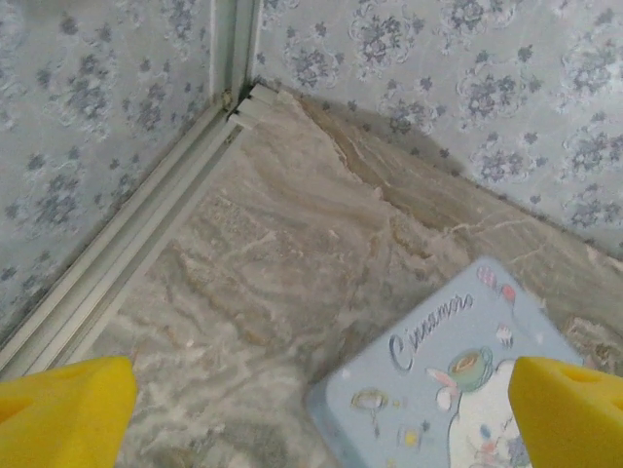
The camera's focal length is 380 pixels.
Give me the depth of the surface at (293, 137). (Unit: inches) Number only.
16.0
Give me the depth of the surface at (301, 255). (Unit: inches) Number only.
13.5
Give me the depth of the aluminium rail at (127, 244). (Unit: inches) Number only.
12.6
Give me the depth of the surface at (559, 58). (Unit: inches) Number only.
12.3
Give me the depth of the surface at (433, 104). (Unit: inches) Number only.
15.3
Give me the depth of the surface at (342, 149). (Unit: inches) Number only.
16.3
